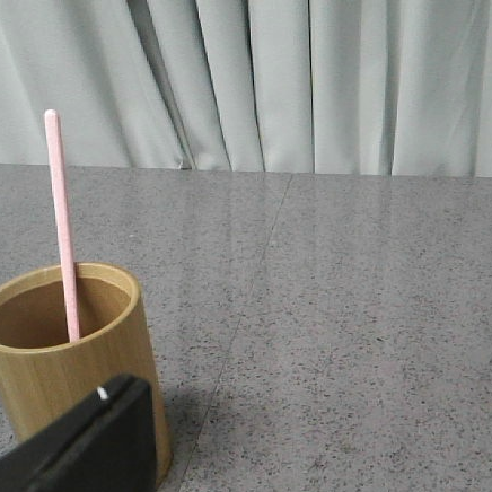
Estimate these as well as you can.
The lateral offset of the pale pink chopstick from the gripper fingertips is 15.2 centimeters left.
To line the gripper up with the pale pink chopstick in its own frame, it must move 1.3 centimeters up.
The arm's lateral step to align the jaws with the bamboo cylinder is 13.4 centimeters left.
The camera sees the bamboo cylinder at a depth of 26.8 centimeters.
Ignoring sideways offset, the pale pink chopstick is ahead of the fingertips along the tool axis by 21.9 centimeters.
